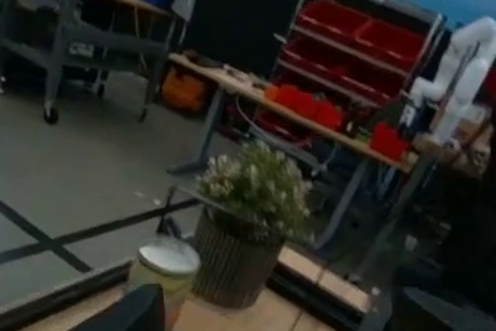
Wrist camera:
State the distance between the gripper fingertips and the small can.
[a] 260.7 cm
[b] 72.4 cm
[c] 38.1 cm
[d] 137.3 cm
c
